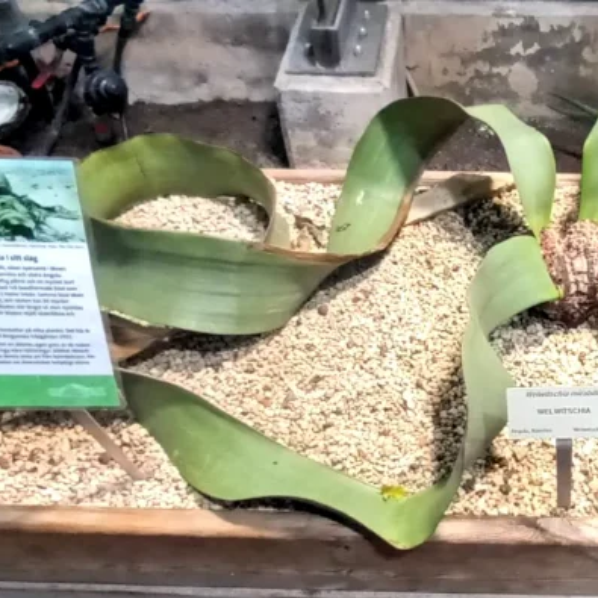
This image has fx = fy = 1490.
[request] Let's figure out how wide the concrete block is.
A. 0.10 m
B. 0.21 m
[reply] B. 0.21 m
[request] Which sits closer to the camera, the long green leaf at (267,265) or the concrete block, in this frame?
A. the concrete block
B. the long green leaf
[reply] B. the long green leaf
